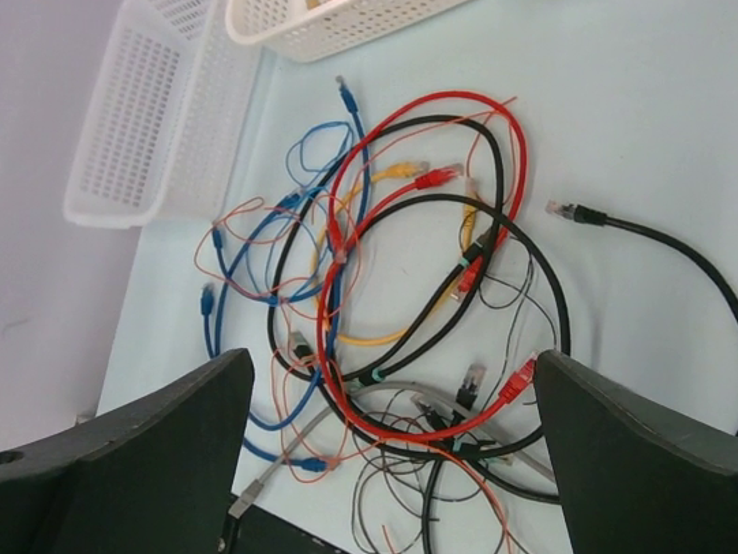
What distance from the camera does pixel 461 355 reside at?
432 millimetres

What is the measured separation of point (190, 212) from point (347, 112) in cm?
21.9

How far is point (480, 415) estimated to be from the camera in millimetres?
378

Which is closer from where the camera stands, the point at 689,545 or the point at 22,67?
the point at 689,545

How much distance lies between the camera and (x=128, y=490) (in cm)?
8.2

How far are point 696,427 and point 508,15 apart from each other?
48.1cm

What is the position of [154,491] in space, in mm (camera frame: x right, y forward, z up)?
(-36, 90, -36)

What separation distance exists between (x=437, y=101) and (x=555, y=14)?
0.409ft

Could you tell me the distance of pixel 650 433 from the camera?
0.271 feet

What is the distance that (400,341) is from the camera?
45.3cm

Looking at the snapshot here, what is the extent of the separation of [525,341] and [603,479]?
0.31 meters

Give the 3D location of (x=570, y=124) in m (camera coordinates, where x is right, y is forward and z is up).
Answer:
(0.160, 0.419, 0.121)

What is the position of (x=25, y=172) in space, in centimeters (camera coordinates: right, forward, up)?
(-46.7, 74.9, 14.1)

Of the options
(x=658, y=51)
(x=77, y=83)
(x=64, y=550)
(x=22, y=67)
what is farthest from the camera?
(x=77, y=83)

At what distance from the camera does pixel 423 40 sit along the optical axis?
21.32 inches

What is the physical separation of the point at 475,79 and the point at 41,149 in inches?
24.14

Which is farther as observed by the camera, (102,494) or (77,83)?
(77,83)

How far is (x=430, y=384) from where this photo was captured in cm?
44.4

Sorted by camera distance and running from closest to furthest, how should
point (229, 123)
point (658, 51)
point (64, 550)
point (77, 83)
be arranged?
point (64, 550), point (658, 51), point (229, 123), point (77, 83)

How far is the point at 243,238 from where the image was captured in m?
0.65

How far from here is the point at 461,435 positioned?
1.303ft

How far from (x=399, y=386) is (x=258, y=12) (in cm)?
48.3

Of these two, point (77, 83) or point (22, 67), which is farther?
point (77, 83)
